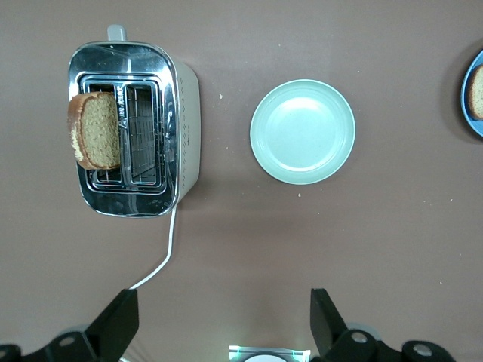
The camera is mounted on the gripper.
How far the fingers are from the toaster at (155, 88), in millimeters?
About 318 millimeters
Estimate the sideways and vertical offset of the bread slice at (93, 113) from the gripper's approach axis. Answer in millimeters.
188 millimeters left and 136 millimeters up
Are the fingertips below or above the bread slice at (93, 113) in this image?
Below
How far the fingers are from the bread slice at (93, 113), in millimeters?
About 326 millimeters
